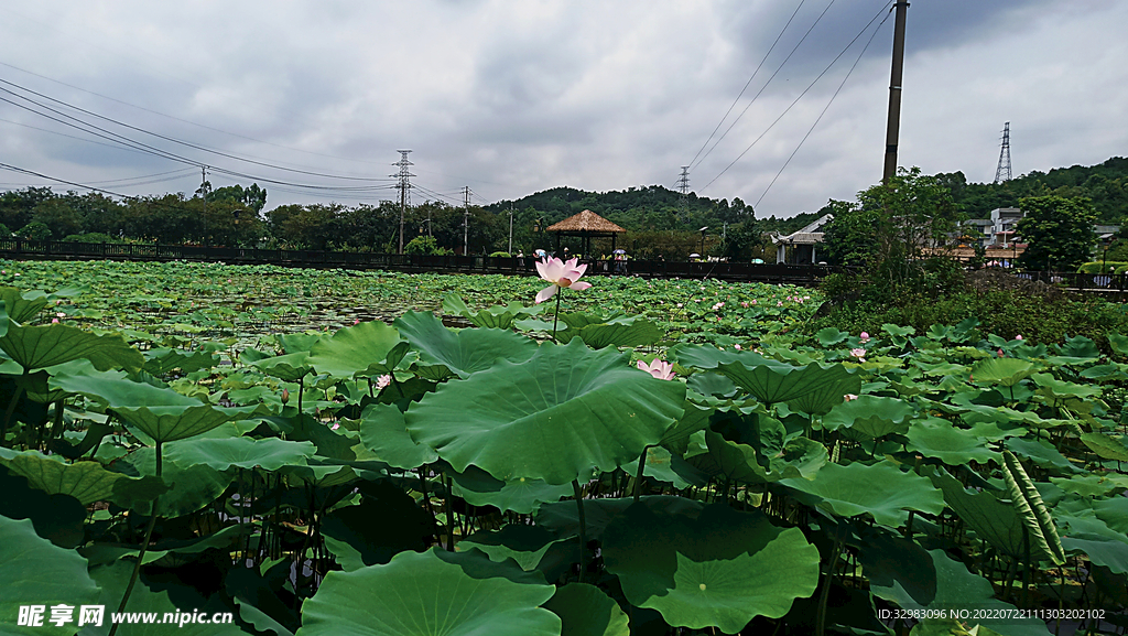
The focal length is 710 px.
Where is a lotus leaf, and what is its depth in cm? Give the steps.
Location: (548, 416)
Endpoints: (408, 427), (683, 402)
Apparent size = √((683 − 408)² + (427 − 402)²) = 276 px
Real size ≈ 56.3 cm
Distance = focal length × real size / apparent size = 710 × 56.3 / 276 = 144.8 cm
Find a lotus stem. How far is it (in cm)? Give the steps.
Location: (581, 528)
Endpoints: (577, 480), (582, 582)
Apparent size = √((582 − 577)² + (582 − 480)²) = 102 px
Real size ≈ 21.6 cm
Distance = focal length × real size / apparent size = 710 × 21.6 / 102 = 150.4 cm
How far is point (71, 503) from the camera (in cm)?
150.7
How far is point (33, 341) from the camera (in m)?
1.784
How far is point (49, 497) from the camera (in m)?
1.493
